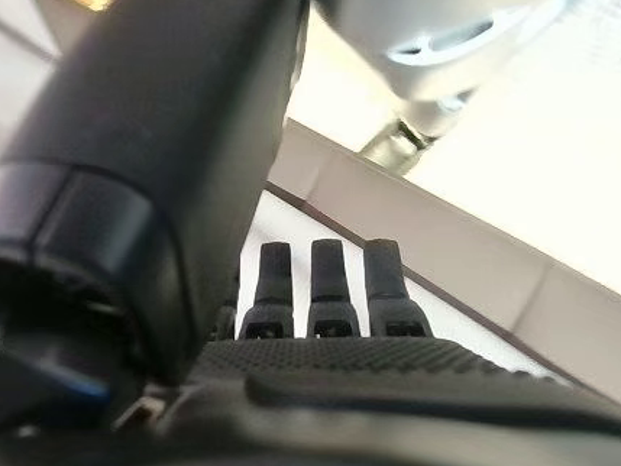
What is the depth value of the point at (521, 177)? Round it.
That's 60 cm.
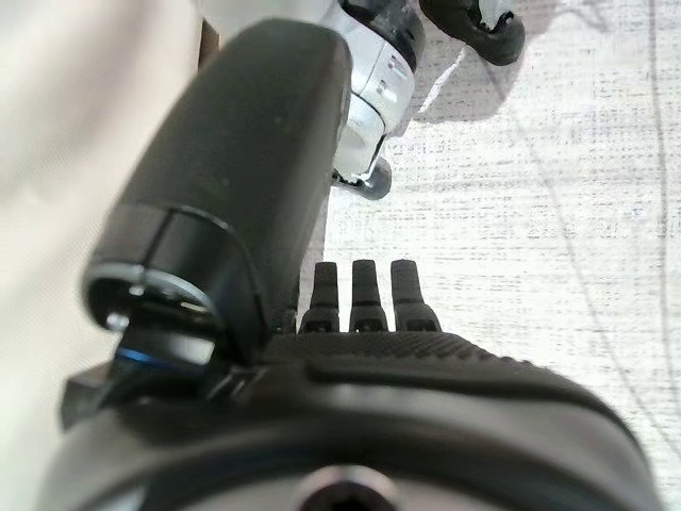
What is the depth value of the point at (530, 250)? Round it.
That's 50 cm.
